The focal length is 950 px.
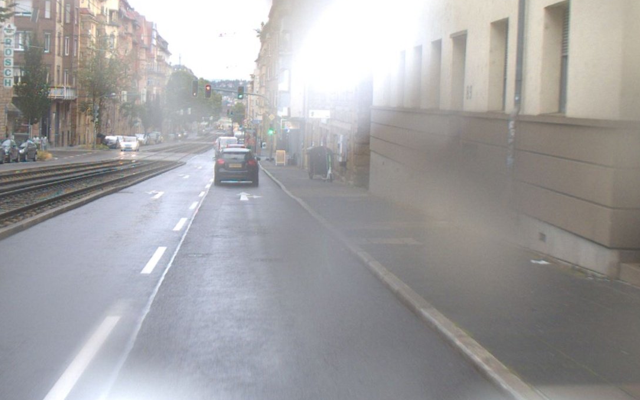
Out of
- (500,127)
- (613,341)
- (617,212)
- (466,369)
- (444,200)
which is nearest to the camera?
(466,369)

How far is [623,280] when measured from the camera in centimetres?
1046

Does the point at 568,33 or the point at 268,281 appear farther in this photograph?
the point at 568,33

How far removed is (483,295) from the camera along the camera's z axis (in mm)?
9651

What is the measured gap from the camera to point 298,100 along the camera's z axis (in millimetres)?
70720

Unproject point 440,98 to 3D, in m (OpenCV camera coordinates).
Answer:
(2.62, -2.12, 20.94)

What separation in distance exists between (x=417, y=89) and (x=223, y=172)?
15148 millimetres

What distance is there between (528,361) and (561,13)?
7651 mm

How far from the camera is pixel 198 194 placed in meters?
30.0

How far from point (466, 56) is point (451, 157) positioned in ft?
6.31

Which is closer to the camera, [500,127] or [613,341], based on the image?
[613,341]

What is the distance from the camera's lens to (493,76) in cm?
1620

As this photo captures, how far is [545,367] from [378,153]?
72.6ft

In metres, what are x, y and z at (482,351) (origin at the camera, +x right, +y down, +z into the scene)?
(1.17, 1.05, 7.16)

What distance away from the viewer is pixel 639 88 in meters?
10.6

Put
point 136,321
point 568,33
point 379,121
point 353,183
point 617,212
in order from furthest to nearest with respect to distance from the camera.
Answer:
point 353,183 > point 379,121 > point 568,33 > point 617,212 > point 136,321

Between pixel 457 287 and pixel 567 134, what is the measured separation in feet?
10.5

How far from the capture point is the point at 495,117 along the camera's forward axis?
614 inches

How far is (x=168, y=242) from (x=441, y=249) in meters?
4.44

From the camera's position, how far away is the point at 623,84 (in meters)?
10.7

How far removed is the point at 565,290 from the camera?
32.9ft

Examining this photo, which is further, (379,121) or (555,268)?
(379,121)

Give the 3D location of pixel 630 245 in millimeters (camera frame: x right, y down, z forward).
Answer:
(3375, 468, 10745)
